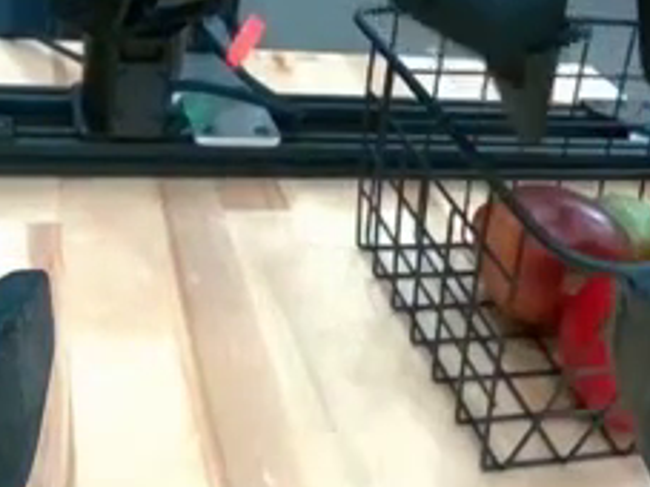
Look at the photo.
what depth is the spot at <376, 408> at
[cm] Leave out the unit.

40.4

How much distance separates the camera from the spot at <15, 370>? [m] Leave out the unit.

0.092

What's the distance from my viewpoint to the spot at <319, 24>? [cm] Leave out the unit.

288.1

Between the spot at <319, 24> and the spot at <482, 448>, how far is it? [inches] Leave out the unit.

102.7

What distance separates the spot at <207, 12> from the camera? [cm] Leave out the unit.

48.6

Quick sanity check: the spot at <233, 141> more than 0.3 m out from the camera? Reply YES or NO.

YES

